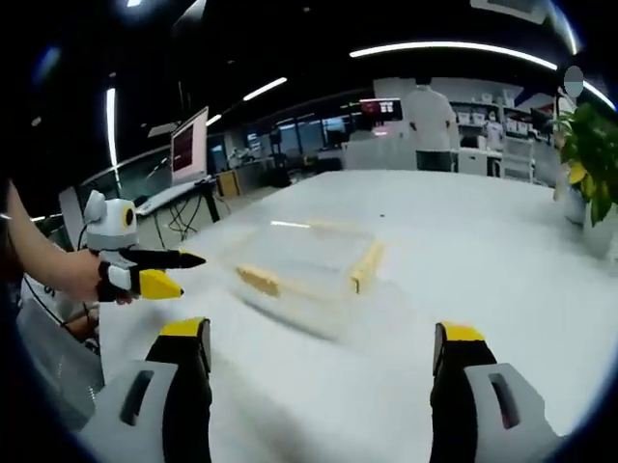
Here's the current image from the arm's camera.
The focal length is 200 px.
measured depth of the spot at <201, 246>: 46.6 centimeters
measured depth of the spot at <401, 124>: 266.1 centimeters
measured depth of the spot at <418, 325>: 17.6 centimeters
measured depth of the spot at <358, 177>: 85.7 centimeters
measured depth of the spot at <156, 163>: 421.5 centimeters
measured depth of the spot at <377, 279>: 25.8 centimeters
